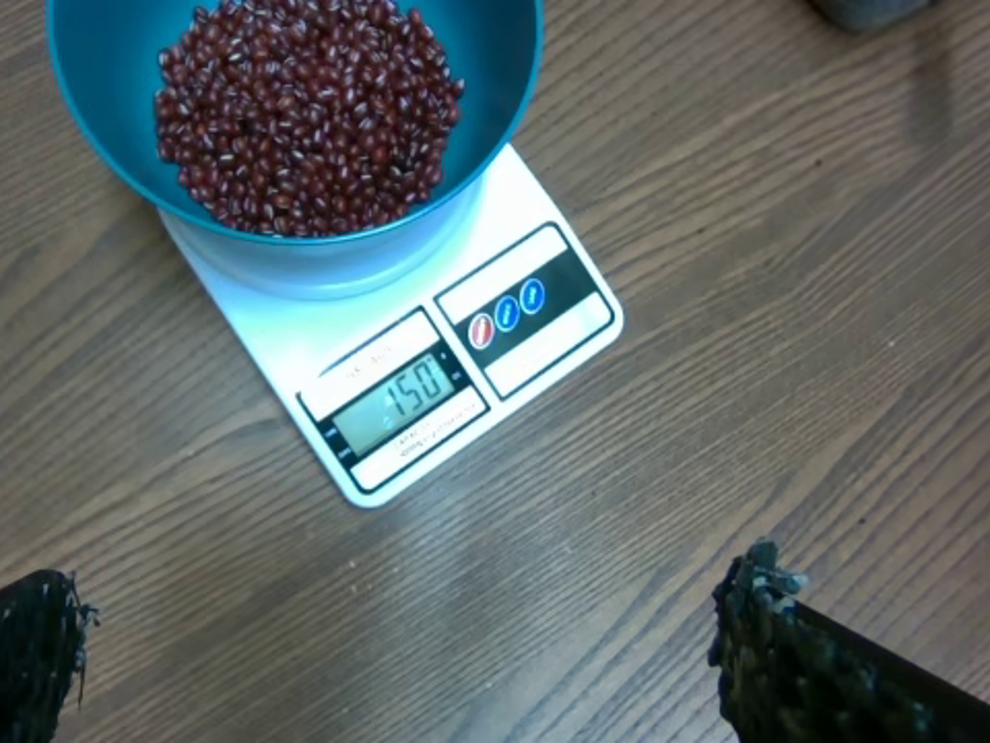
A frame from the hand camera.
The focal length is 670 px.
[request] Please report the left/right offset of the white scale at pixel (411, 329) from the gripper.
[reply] right by 0.2 centimetres
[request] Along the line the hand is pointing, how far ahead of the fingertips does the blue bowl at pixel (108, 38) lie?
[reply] 20.2 centimetres
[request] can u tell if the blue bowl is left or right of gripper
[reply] left
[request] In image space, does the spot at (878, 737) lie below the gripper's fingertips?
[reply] yes
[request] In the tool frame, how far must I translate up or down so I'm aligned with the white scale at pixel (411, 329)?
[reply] down by 3.9 centimetres
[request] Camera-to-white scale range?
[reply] 29.3 centimetres
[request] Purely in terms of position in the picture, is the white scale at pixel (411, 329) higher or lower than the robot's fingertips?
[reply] higher
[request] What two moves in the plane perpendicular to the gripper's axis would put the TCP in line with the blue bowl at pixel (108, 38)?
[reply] left by 11.0 centimetres, up by 7.5 centimetres
